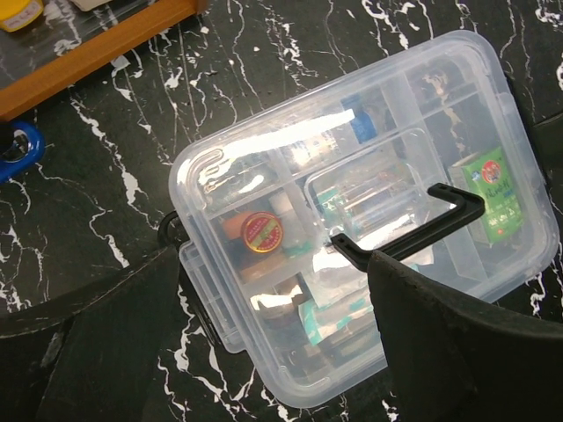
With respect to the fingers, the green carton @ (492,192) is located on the right.
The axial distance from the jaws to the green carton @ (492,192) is 7 cm.
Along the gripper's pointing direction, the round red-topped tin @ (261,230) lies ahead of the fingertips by 3 cm.
